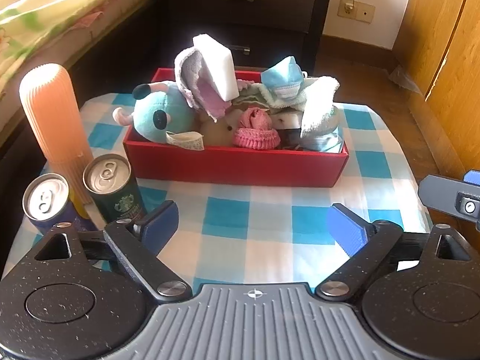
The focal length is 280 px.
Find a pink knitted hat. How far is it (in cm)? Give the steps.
Location: (254, 133)
Edge pixels: (255, 149), (261, 109)
Size in pixels = √((261 - 255)² + (149 - 109)²) = 40 px
Real size ≈ 4.9 cm
Distance from the camera = focal length × real size / size in pixels = 280 × 4.9 / 40 = 34.3 cm
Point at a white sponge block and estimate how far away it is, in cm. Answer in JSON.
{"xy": [217, 58], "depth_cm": 28.5}
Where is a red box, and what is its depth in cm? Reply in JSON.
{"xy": [215, 165], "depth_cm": 33.7}
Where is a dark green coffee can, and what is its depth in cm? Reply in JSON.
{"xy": [108, 178], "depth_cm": 24.3}
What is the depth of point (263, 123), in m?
0.326
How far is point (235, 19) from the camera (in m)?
0.787
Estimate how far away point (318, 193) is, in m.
0.371
